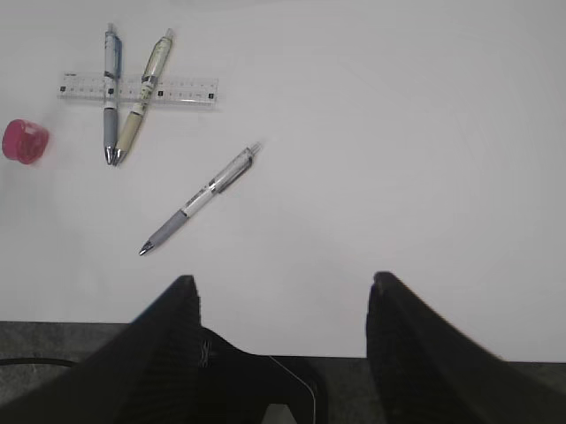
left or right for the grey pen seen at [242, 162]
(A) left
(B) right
(A)
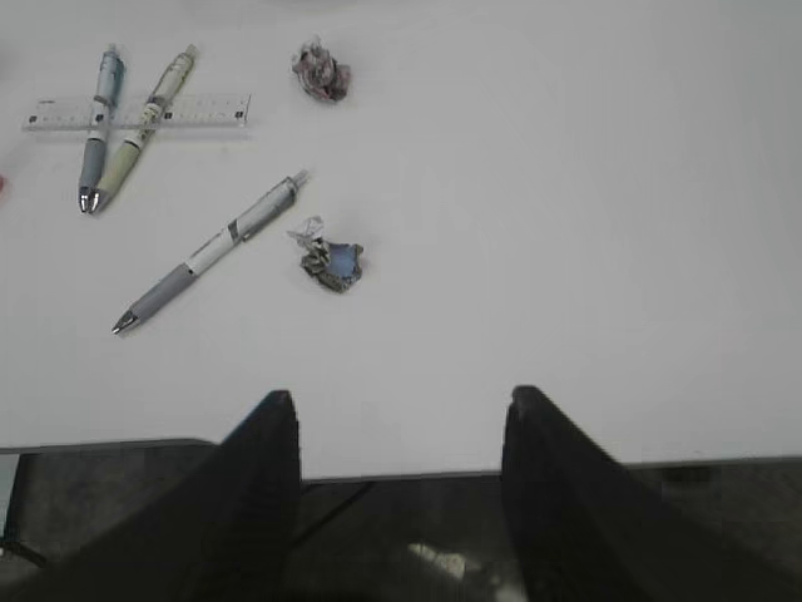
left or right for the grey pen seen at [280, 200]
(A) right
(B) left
(B)
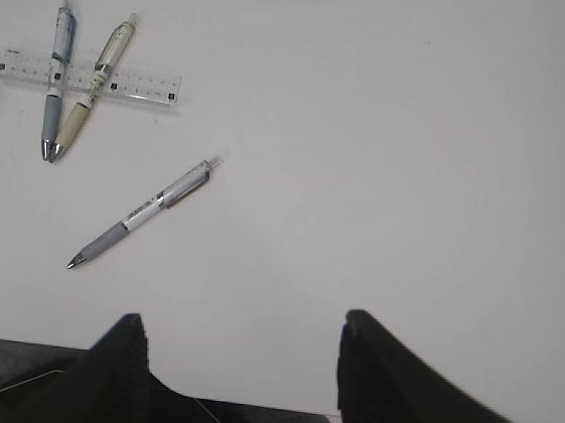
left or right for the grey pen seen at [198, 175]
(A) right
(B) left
(B)
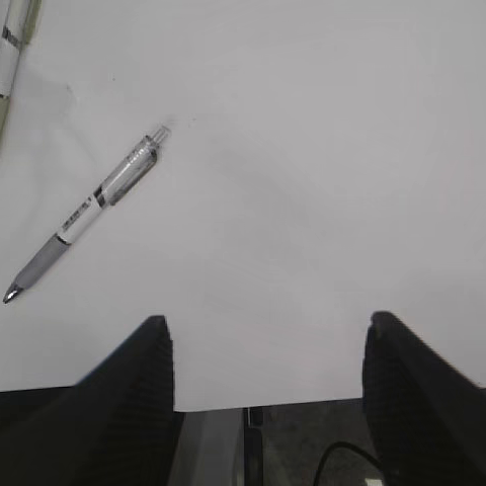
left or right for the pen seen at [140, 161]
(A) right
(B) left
(B)
